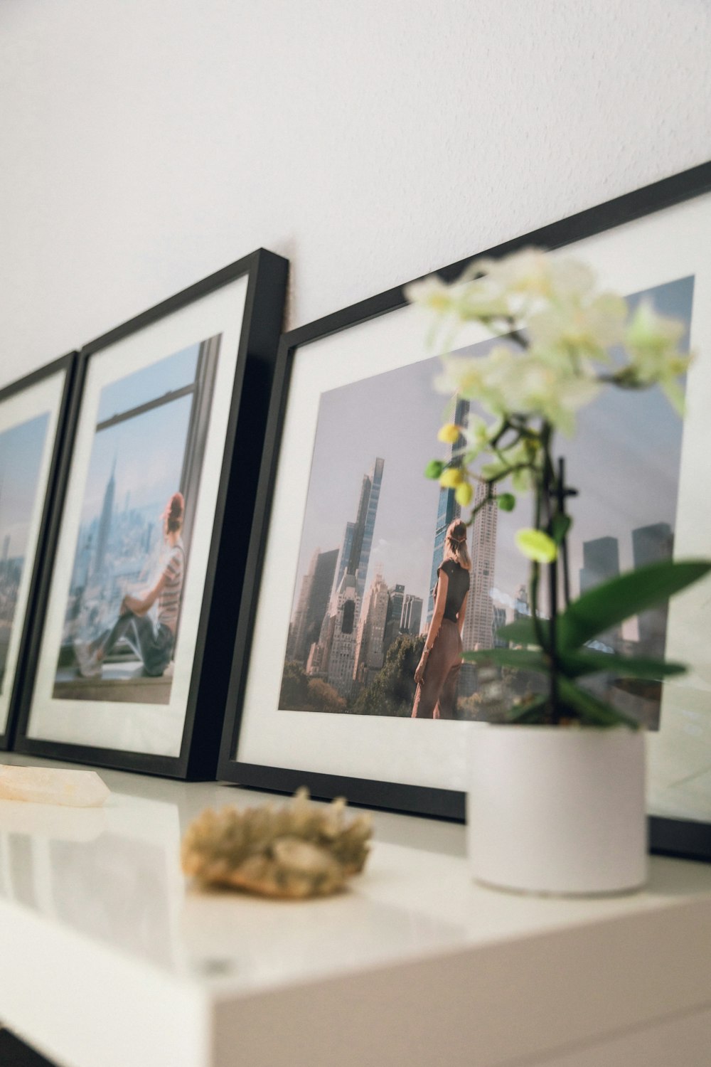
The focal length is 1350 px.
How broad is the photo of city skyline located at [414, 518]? 14.0 in.
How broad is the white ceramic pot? 4.2 in.
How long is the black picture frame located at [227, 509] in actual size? 20.0 in.
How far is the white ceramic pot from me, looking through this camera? 30.5 in.
